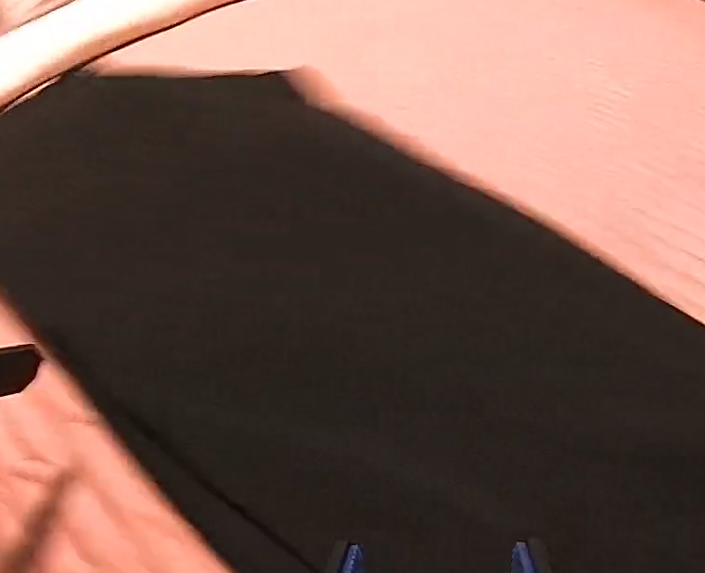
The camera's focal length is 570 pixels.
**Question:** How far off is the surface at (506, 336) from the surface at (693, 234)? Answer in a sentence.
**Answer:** In the real scene, the surface at (693, 234) and the surface at (506, 336) are separated by 16.1 cm, point to point.

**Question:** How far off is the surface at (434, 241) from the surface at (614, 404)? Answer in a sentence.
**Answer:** In the real scene, the surface at (614, 404) and the surface at (434, 241) are separated by 12.2 cm, point to point.

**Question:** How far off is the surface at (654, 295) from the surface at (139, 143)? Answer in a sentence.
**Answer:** In the real scene, the surface at (139, 143) and the surface at (654, 295) are separated by 34.9 cm, point to point.

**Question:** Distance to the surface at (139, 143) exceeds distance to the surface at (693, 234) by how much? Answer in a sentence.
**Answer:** The difference in camera distance, the surface at (139, 143) minus the surface at (693, 234), is 9.1 cm.

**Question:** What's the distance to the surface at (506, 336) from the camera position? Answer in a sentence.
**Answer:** From the viewpoint of this photo, the surface at (506, 336) is 23.7 cm away.

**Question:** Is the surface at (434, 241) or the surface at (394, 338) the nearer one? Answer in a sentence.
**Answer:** For the surface at (434, 241) versus the surface at (394, 338), closer to the camera is the surface at (394, 338).

